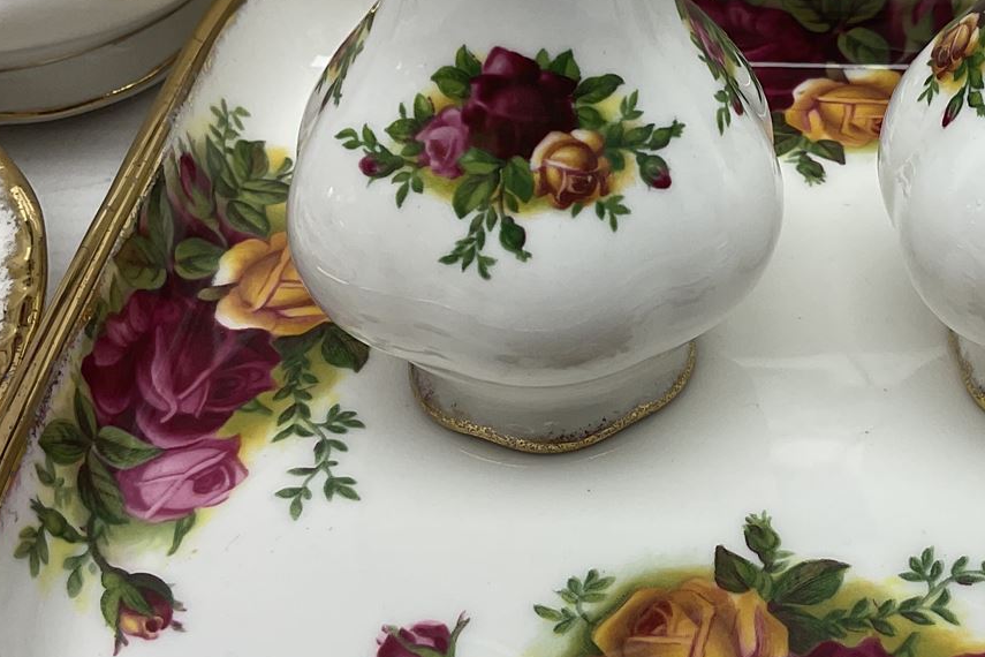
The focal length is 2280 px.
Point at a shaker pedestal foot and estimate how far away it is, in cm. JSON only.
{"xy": [553, 405], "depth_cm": 23.6}
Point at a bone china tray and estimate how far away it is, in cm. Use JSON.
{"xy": [783, 506], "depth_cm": 23.4}
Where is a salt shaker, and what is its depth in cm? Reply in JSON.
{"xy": [530, 105], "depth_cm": 21.6}
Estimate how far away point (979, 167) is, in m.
0.221
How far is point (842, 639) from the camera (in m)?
0.220
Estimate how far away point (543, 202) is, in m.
0.216
